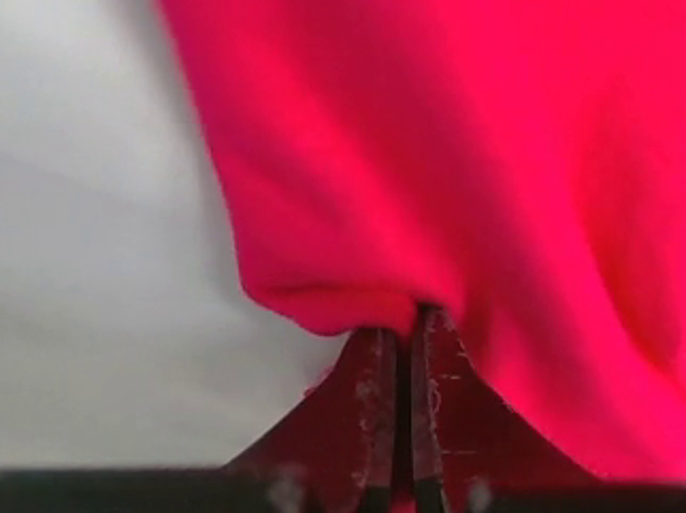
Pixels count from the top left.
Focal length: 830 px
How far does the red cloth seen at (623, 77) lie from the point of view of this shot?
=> I'd say 12.5 centimetres.
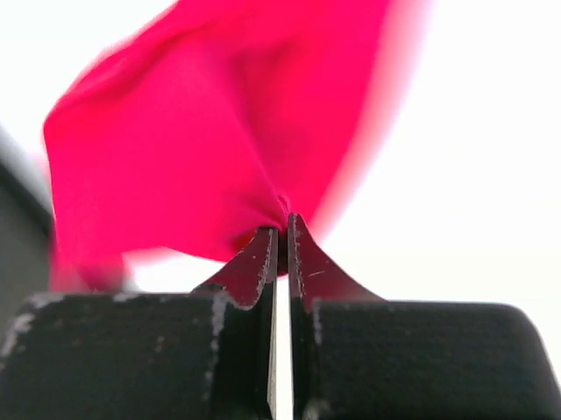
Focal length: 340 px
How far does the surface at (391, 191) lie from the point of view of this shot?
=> I'd say 32.3 centimetres.
